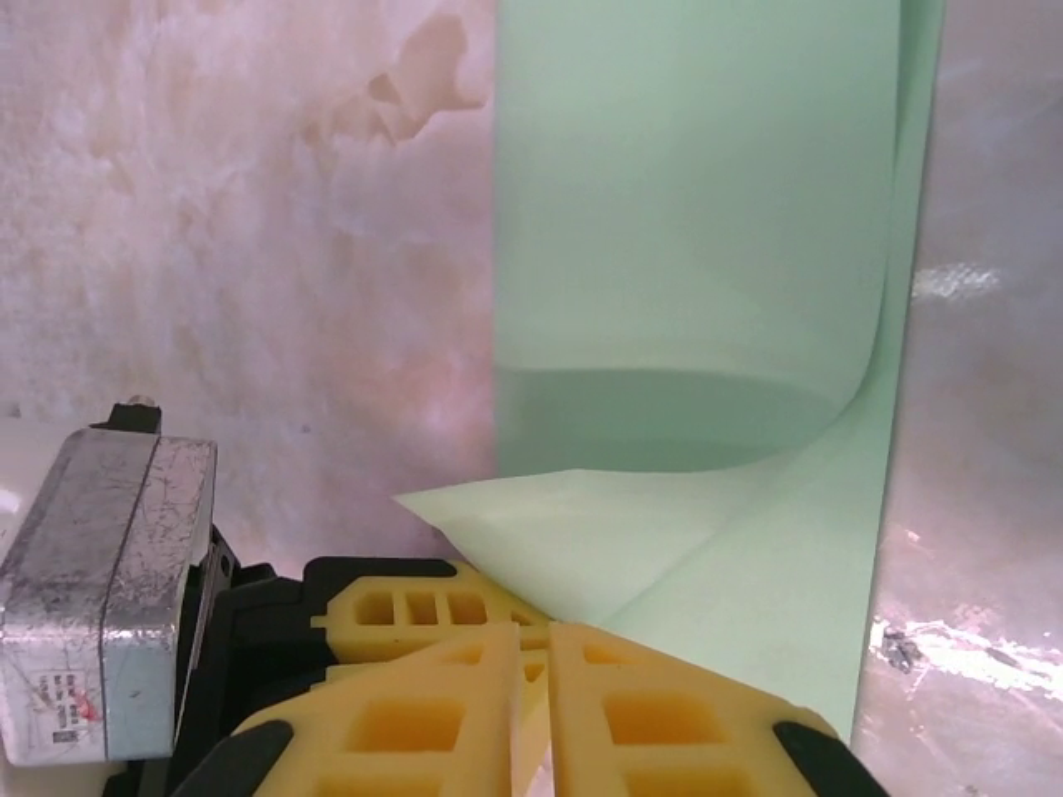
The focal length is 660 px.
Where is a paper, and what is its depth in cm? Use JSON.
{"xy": [736, 261], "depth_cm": 13.2}
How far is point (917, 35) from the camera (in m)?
0.107
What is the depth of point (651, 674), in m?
0.072
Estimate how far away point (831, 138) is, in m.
0.118
